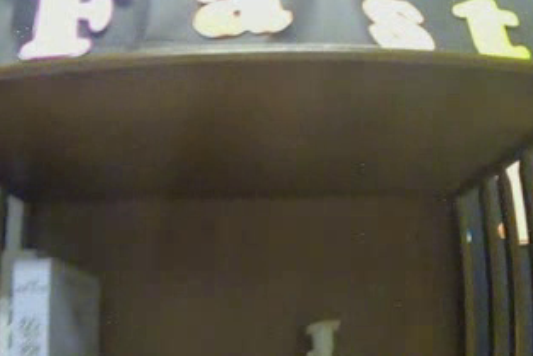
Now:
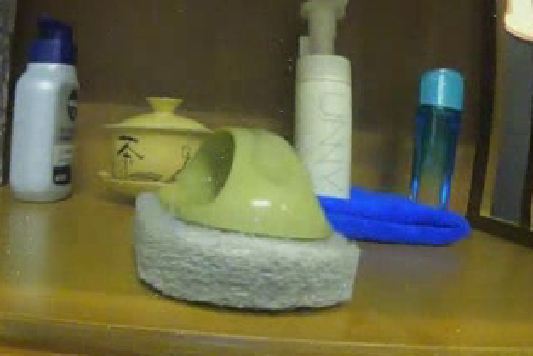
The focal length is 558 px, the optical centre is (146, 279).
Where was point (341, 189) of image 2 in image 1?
out of view
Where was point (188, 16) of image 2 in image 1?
[225, 329]
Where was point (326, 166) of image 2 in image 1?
out of view
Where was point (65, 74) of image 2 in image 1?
out of view
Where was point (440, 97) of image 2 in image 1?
out of view
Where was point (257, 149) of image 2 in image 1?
out of view
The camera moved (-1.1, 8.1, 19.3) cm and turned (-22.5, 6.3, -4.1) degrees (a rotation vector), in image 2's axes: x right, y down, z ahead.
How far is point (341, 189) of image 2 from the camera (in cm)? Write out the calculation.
In image 1: out of view, so can't triangulate
Estimated depth ≈ 38.1 cm
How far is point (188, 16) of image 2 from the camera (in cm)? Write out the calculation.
In image 1: (225, 329)
Lens distortion: too large to triangulate
Estimated depth ≈ 43.2 cm
